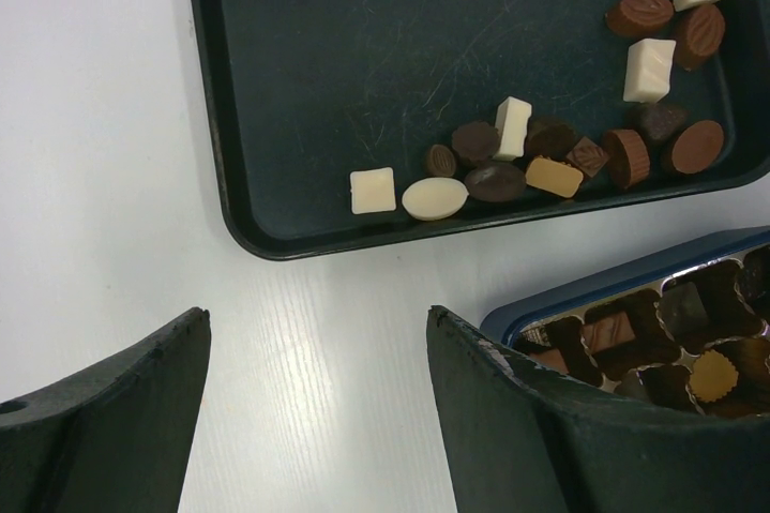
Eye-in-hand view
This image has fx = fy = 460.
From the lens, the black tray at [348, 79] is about 31.4cm away.
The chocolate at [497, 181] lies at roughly 28.5cm from the camera.
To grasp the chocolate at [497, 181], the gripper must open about 2.4cm.
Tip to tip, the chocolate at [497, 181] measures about 3.6cm.
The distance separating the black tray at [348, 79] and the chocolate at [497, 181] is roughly 12.0cm.
